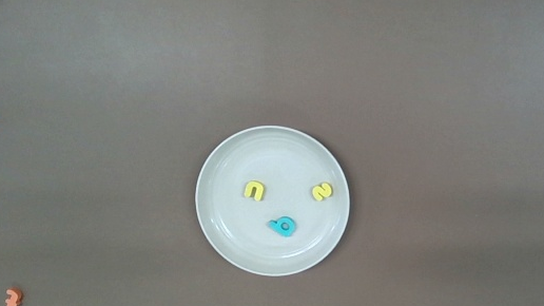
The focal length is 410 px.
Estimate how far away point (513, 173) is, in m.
0.534
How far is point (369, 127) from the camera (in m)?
0.529
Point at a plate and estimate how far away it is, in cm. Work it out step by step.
Pixel: (273, 190)
Endpoints: (218, 146), (326, 254)
Size in the image = √((326 - 218)² + (254 - 146)²) = 153 px
Real size ≈ 19.9 cm
Distance = focal length × real size / size in the image = 410 × 19.9 / 153 = 53.3 cm
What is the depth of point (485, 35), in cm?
50.3
